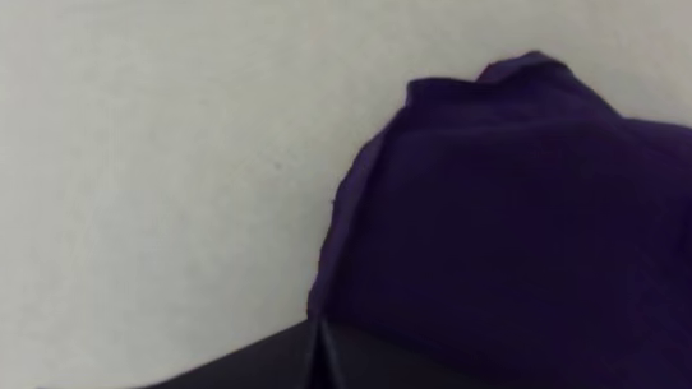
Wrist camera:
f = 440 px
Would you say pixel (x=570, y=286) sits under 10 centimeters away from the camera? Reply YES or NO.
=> NO.
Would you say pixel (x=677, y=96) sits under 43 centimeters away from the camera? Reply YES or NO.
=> YES.
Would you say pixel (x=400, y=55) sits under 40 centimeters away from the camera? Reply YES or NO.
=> YES.
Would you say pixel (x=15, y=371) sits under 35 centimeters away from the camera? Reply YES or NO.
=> YES.
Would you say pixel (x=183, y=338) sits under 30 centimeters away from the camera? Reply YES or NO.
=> YES.
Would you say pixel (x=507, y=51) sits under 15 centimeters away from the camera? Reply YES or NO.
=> NO.
